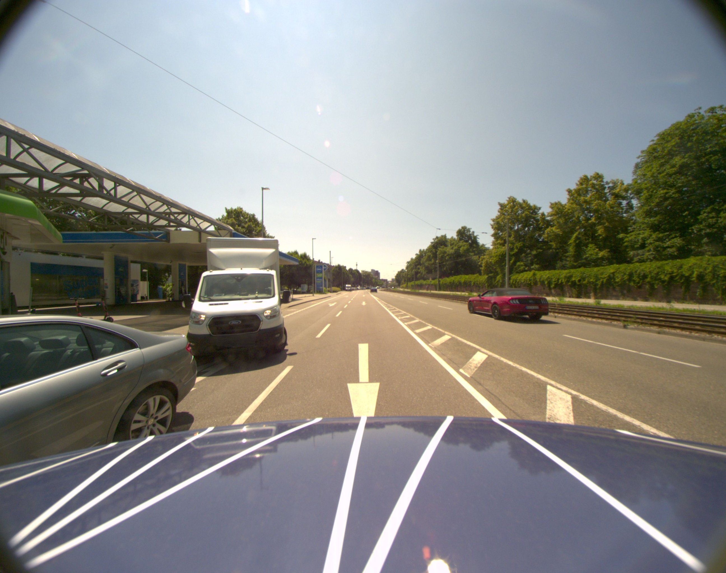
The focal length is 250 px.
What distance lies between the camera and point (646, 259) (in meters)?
19.9

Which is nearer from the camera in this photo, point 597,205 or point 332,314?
point 332,314

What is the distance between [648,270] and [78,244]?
40735 millimetres

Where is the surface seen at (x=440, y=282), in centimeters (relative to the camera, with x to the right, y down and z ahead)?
(1976, -179, 6596)

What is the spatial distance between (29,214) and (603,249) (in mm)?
46311

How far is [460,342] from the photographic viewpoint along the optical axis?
23.6 ft

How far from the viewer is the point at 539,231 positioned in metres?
38.5

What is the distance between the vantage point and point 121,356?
2409 mm

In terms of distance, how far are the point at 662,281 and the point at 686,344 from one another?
54.9 feet

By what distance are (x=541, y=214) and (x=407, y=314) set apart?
34.5 meters

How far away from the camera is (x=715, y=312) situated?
11879 millimetres

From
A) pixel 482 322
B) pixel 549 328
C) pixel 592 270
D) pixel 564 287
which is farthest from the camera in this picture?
pixel 564 287

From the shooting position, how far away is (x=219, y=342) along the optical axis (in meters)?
5.15

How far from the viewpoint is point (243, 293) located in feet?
26.4

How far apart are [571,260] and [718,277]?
513 inches

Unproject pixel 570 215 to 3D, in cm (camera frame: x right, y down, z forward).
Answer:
(2634, -948, 3265)

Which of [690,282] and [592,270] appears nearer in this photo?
[690,282]

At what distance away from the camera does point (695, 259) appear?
16468mm

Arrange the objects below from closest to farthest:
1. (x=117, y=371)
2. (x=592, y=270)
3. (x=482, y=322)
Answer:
(x=117, y=371)
(x=482, y=322)
(x=592, y=270)

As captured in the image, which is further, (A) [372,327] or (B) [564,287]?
(B) [564,287]

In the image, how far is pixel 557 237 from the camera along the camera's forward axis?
33.3 m

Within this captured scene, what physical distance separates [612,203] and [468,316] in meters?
29.6

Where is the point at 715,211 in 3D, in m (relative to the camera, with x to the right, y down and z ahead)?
(23.22, -5.14, 16.86)
